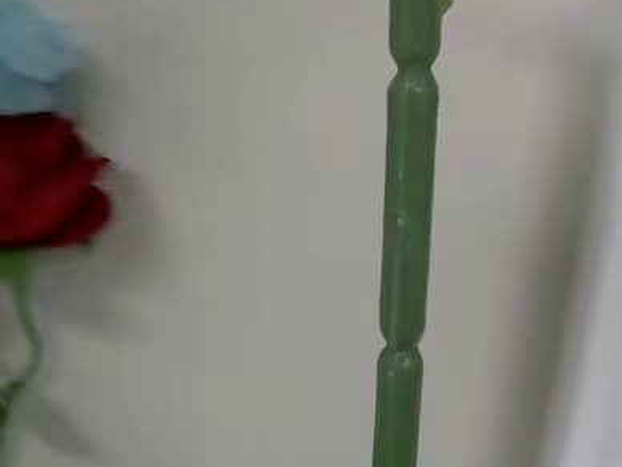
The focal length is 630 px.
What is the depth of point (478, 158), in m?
0.293
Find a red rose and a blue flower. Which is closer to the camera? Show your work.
Red rose: at (47, 180), depth ~ 28.4 cm
Blue flower: at (39, 58), depth ~ 32.0 cm
Comparison: 28.4 < 32.0
Answer: red rose
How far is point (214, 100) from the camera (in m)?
0.318
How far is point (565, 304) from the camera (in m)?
0.283
